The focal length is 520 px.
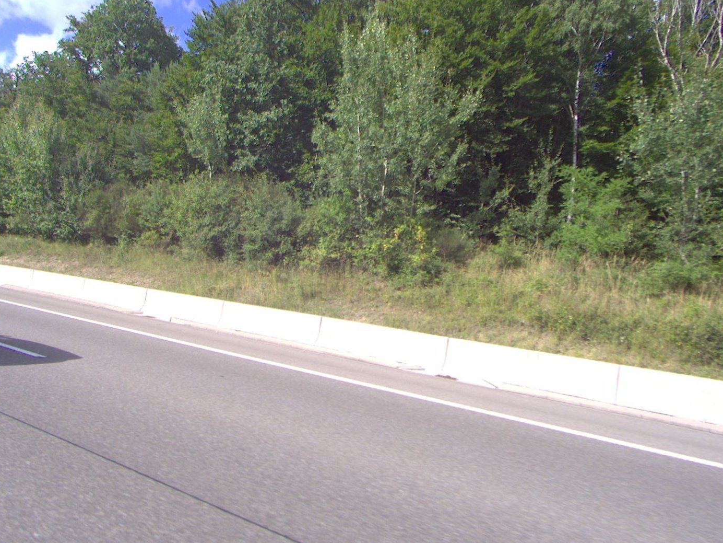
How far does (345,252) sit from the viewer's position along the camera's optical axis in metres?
20.0

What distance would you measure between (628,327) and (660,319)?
34.5 inches

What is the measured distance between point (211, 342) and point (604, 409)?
8.38 meters

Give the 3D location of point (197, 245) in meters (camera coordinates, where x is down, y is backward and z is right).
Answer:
(-1.13, -23.15, -7.54)

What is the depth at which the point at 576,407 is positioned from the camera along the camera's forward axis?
1011 centimetres

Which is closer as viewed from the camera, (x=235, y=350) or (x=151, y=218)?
(x=235, y=350)

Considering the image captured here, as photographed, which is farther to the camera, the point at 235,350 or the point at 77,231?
the point at 77,231

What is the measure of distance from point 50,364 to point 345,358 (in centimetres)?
696

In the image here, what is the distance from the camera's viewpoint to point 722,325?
14072 millimetres

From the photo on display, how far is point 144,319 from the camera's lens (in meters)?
15.1

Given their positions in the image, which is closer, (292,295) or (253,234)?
(292,295)

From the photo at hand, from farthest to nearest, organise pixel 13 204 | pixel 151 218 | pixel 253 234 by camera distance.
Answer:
pixel 13 204
pixel 151 218
pixel 253 234

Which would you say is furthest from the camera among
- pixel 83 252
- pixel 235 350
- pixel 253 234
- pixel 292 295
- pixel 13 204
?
pixel 13 204

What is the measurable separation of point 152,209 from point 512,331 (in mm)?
18857

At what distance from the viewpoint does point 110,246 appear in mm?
27305

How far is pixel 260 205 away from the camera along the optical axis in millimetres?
21771

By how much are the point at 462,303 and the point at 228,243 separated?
1097 centimetres

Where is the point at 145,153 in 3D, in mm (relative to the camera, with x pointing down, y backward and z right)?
(-9832, -43576, -18820)

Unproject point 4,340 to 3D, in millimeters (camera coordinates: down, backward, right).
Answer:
(1132, -8298, -6136)

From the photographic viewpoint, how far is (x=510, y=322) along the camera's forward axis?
633 inches

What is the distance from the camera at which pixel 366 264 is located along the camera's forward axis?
2005 cm

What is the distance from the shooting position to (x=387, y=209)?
19046 mm

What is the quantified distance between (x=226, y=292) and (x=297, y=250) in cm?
335
